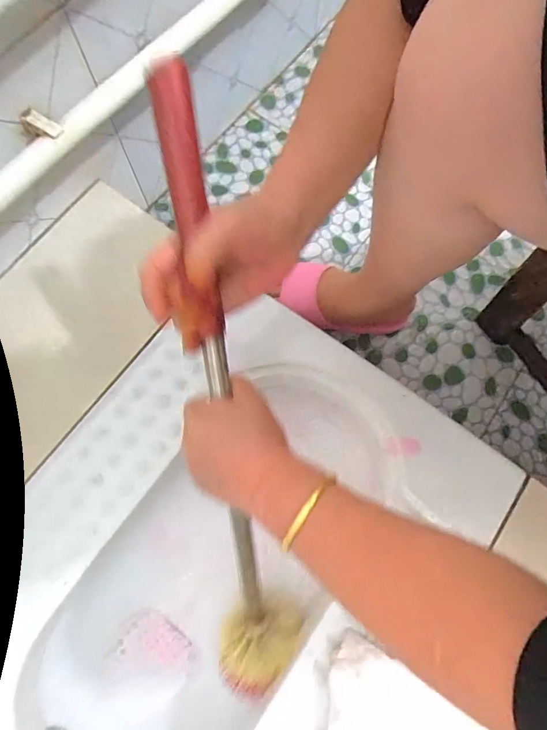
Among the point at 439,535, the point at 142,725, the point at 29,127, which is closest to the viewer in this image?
the point at 439,535

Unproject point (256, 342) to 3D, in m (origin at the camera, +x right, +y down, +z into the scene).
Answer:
(-0.019, -0.025, 0.483)

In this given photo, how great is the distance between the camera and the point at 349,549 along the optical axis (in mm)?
255

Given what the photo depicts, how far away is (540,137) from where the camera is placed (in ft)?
0.685

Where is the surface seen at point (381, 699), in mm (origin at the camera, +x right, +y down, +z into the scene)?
(97, 300, 381)

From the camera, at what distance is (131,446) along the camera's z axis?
0.459 m

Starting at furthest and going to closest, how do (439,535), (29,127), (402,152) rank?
(29,127) > (402,152) > (439,535)

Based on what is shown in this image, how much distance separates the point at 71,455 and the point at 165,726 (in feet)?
1.205

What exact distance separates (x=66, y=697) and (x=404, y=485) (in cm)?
47.9

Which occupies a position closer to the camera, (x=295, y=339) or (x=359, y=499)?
(x=359, y=499)

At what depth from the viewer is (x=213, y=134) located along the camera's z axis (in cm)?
72.2

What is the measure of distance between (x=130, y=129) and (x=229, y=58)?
0.204 m

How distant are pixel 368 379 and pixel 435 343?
0.682ft

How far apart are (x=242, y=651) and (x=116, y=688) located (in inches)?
8.55

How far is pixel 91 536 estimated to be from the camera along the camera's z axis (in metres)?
0.435

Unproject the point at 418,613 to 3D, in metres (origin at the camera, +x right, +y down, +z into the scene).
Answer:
(0.075, 0.129, 0.220)

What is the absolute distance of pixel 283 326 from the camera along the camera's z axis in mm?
487

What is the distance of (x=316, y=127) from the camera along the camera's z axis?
318 millimetres

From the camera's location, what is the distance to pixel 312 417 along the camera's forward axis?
0.482 m

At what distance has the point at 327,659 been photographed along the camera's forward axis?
411 mm

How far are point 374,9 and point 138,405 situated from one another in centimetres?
40.4

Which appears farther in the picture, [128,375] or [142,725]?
[142,725]

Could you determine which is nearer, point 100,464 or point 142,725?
point 100,464
